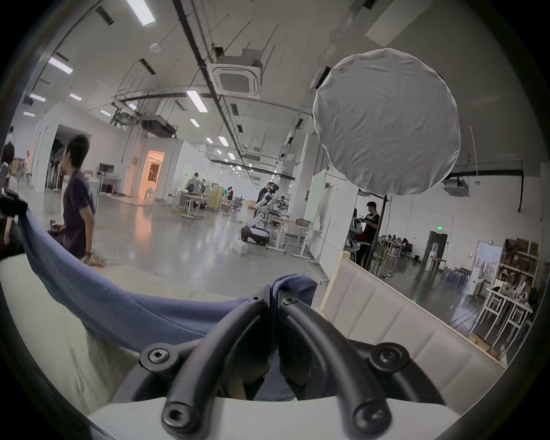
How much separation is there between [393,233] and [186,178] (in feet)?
32.408

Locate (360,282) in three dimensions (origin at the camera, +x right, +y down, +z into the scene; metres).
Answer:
(0.384, 0.281, 0.631)

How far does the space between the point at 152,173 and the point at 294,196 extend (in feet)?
20.073

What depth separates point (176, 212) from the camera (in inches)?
195.22

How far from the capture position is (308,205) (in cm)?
428.3

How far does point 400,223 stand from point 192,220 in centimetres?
881.0

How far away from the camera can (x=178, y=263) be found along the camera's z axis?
194.5 cm

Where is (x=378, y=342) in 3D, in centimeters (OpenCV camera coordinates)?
(37.2, 44.0, 39.3)

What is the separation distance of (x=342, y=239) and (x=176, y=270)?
7.950ft

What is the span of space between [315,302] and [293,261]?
4.771 feet

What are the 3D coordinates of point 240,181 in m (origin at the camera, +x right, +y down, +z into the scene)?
(-1.456, -1.635, 6.606)

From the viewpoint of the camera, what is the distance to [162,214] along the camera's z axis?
4.247 metres

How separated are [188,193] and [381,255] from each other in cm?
658.0

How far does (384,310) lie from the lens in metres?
0.441

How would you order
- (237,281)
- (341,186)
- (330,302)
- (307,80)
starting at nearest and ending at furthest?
1. (330,302)
2. (237,281)
3. (341,186)
4. (307,80)

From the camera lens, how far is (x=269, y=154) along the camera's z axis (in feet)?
22.528

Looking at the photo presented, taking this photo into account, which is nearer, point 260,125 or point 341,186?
point 341,186

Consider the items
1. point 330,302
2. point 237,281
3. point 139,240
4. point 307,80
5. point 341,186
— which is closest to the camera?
point 330,302

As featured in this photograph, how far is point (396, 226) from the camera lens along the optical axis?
254.04 inches

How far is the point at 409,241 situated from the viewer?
236.06 inches

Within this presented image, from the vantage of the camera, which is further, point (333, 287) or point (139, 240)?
point (139, 240)

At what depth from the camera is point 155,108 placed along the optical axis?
14.362 feet

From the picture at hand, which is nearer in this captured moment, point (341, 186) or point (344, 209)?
point (344, 209)
